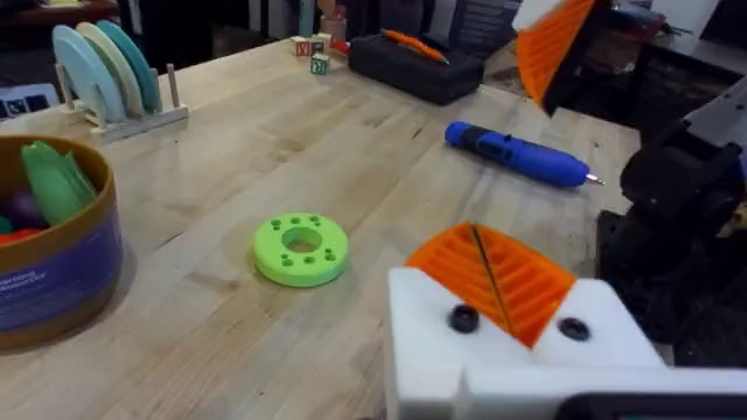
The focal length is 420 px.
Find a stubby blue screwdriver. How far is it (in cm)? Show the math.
Location: (517, 152)
Edge pixels: (444, 131), (597, 182)
Apparent size = √((597 - 444)² + (182 - 131)²) = 161 px
Physical size ≈ 23.3 cm
Depth = focal length × physical size / apparent size = 420 × 23.3 / 161 = 60.8 cm
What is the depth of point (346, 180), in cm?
52.9
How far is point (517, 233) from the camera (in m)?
0.49
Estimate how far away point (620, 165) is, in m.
0.69
